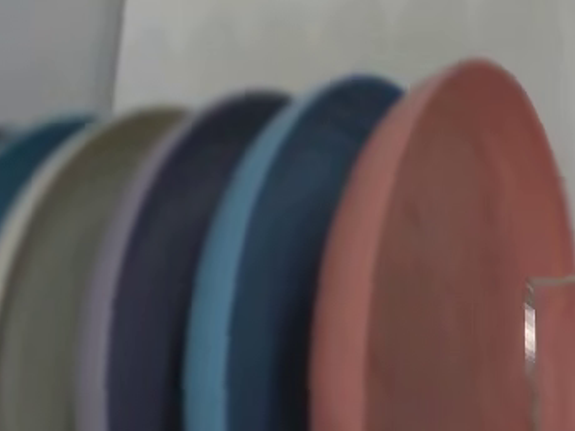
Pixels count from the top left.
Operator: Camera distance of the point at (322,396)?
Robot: 23.8 cm
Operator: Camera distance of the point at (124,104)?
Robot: 53.9 cm
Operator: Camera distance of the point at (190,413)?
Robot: 25.9 cm
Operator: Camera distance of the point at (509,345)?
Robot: 37.4 cm
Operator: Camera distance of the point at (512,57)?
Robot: 44.7 cm
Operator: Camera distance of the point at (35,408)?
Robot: 30.5 cm
